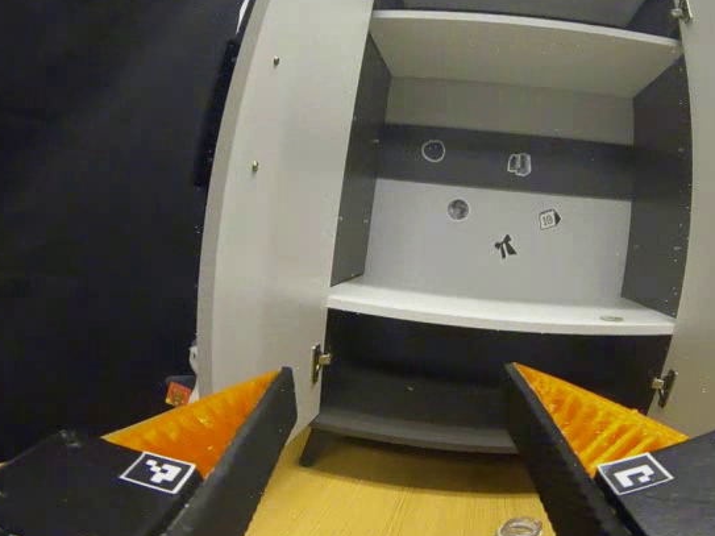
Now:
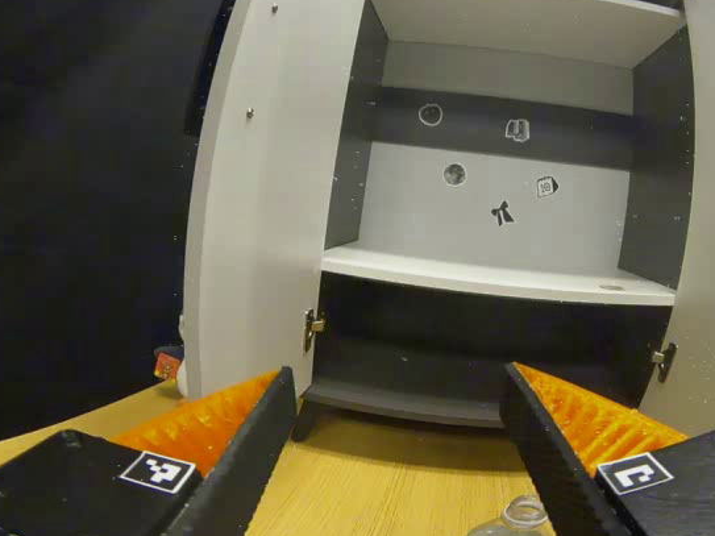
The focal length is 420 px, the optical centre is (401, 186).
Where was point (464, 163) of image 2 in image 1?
[467, 198]
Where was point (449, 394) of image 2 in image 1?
[453, 423]
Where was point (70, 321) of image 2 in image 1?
[79, 348]
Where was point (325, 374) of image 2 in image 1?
[333, 404]
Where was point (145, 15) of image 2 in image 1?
[152, 47]
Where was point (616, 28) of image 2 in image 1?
[615, 59]
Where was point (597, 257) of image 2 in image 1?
[598, 288]
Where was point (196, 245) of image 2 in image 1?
[208, 290]
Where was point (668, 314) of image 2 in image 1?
[667, 342]
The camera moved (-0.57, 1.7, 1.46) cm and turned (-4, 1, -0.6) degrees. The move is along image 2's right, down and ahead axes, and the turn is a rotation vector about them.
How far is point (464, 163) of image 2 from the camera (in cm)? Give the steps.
Match in image 1: (467, 198)
Lens distortion: small
Without the rotation = (467, 198) rotated by (4, -1, 0.6) degrees = (460, 169)
Shift in y = 169 - 163 = 6 px, too small to triangulate
Estimated depth ≈ 72.8 cm
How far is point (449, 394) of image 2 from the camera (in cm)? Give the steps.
Match in image 1: (453, 423)
Lens distortion: too large to triangulate
Estimated depth ≈ 52.8 cm
